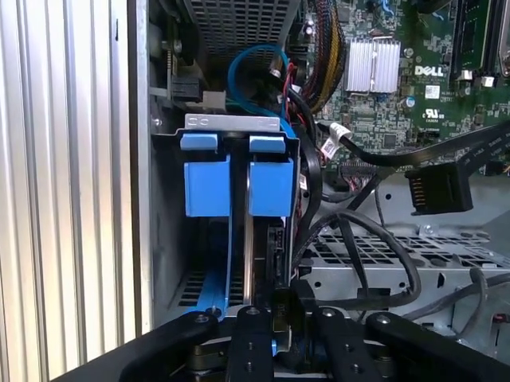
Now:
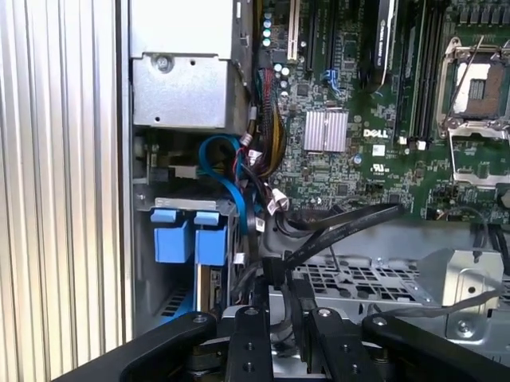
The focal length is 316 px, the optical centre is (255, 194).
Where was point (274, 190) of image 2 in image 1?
[333, 124]
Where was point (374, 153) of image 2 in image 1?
[427, 96]
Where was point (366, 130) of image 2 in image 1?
[417, 67]
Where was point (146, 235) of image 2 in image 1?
[162, 183]
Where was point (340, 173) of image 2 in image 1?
[387, 121]
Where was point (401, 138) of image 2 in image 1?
[465, 72]
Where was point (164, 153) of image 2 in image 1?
[186, 63]
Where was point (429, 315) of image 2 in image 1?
out of view
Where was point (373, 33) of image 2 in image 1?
out of view
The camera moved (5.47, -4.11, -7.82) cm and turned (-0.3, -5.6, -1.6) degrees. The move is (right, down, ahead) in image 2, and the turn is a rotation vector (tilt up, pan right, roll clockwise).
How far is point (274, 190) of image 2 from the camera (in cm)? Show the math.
Same point in image 1: (333, 124)
Lens distortion: small
Corrected for the turn = (333, 124) rotated by (0.3, 5.6, 1.6) degrees = (369, 123)
Disparity in x = 369 - 274 = 95 px
Pixels from centre = 369 - 255 = 114 px
Depth = (focal length × move right - pixels from centre × move ahead) / disparity = (316 × 5.47 - 114 × (-7.82)) / 95 = (1728.52 - (-891.48)) / 95 = 2620 / 95 = 27.6 cm
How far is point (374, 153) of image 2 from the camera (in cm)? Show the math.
Same point in image 1: (427, 96)
Lens distortion: small
Corrected for the turn = (427, 96) rotated by (0.3, 5.6, 1.6) degrees = (473, 94)
Disparity in x = 473 - 374 = 99 px
Pixels from centre = 473 - 255 = 218 px
Depth = (focal length × move right - pixels from centre × move ahead) / disparity = (316 × 5.47 - 218 × (-7.82)) / 99 = (1728.52 - (-1704.76)) / 99 = 3433.28 / 99 = 34.7 cm
